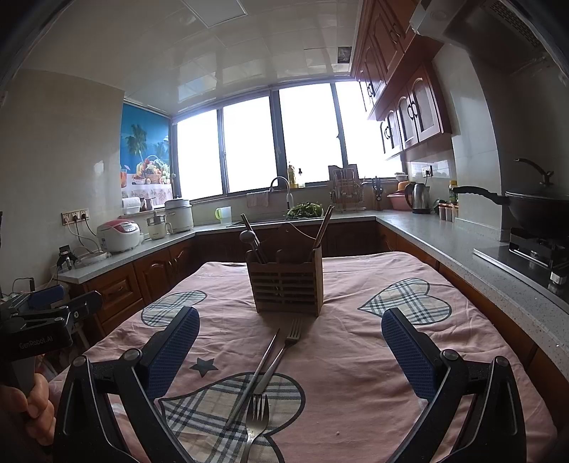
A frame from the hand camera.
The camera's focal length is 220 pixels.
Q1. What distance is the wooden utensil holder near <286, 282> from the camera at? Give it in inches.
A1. It's about 17.0 in away.

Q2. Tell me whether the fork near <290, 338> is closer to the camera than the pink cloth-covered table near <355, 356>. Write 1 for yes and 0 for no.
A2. 0

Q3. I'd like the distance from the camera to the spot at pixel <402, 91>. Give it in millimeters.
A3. Depth: 1045 mm.

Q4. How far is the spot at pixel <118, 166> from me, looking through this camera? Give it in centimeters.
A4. Somewhere near 137.4 cm.

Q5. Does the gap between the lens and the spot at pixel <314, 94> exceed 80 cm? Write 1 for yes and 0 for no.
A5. 1

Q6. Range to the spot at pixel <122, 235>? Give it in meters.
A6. About 1.103 m from the camera.

